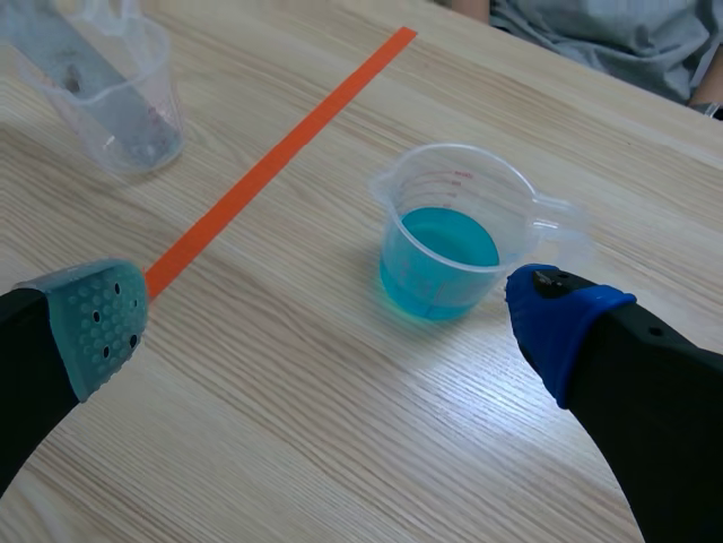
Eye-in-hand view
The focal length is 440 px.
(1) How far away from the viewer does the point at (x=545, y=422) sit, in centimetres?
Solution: 28.8 cm
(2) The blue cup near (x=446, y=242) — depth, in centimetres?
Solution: 30.9 cm
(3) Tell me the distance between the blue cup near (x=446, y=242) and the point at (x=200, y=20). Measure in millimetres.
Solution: 364 mm
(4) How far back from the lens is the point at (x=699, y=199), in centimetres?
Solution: 39.5 cm
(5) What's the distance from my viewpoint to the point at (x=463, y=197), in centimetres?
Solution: 30.4 cm
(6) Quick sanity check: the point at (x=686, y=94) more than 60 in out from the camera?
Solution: no
